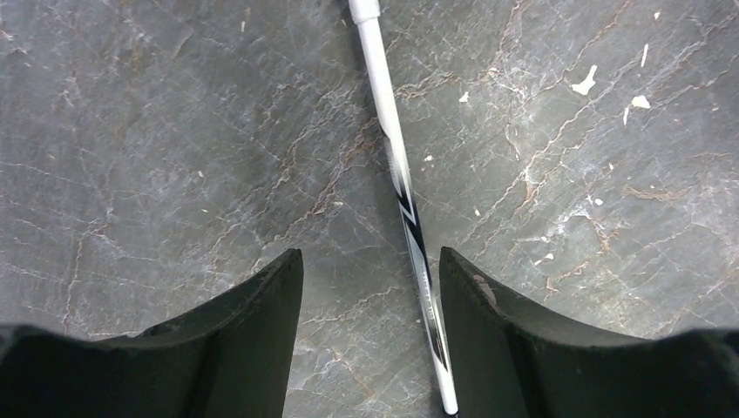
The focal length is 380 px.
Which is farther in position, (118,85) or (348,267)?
(348,267)

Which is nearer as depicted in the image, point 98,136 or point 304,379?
point 98,136

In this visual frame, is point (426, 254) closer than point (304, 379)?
Yes

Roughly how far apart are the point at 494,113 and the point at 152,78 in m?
0.125

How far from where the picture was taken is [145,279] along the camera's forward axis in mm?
165

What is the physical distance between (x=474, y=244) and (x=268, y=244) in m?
0.090

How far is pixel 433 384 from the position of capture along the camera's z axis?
0.658 feet

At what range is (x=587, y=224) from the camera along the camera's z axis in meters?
0.166

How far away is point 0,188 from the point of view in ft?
0.475

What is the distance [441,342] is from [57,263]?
175 mm

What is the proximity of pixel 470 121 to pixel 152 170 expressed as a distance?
0.124 meters

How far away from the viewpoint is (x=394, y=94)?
0.139m

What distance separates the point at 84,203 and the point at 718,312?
300 mm

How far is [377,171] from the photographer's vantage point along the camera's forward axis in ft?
0.494

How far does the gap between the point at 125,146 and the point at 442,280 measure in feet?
0.423

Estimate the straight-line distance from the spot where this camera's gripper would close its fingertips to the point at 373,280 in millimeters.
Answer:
26

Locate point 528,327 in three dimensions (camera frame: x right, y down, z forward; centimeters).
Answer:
(3.0, 2.3, 7.3)

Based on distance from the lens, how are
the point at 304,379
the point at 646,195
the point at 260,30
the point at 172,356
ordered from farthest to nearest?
the point at 304,379 → the point at 646,195 → the point at 260,30 → the point at 172,356

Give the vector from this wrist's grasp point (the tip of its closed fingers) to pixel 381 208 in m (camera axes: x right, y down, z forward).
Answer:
(0.004, -0.019, 0.008)

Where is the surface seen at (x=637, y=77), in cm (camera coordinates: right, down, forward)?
(9.9, -5.0, 14.1)

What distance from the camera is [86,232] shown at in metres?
0.154

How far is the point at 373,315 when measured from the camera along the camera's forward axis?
0.180 m

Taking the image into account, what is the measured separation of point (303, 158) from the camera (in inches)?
5.78

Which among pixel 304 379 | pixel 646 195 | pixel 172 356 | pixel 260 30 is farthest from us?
pixel 304 379

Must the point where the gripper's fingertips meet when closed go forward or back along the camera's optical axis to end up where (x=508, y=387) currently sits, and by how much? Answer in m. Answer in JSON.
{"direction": "back", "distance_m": 0.078}

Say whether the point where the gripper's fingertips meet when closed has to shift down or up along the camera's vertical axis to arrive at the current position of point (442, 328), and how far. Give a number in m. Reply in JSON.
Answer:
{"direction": "down", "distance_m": 0.039}

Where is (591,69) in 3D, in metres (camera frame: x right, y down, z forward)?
(0.080, -0.053, 0.139)
